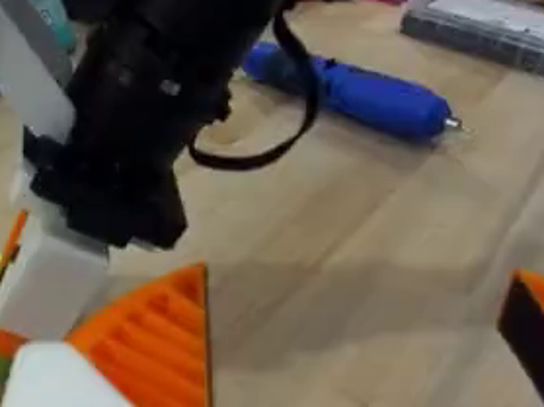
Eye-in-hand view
**What's the z-distance of the spot at pixel [359, 402] from the camera, in metres? No need to be exact. Format: JSON**
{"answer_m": 0.38}

**What's the z-distance of the spot at pixel [217, 217] from the camera, in metres? No need to be exact. Format: JSON**
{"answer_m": 0.51}

**What's the z-distance of the spot at pixel [320, 172] from the camera, in metres? No need to be exact. Format: JSON**
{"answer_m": 0.58}

**What's the z-distance of the spot at pixel [273, 374] from the camera, in metres? No need to be exact. Format: JSON**
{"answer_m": 0.39}

**What's the z-distance of the spot at pixel [170, 39] from the camera, in metres? No need to be exact. Format: JSON**
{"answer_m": 0.27}

**What's the z-distance of the spot at pixel [523, 80] from the camera, in metres? No need to be exact. Format: JSON**
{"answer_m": 0.80}

**Estimate depth: the spot at pixel [51, 67]. Measure in metres. No need to be exact. Format: JSON**
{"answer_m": 0.27}

**If you measured straight from the spot at pixel [51, 67] to the spot at pixel [320, 172] with a ruler, what would you get, in metres? No need to be exact. Format: JSON**
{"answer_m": 0.34}

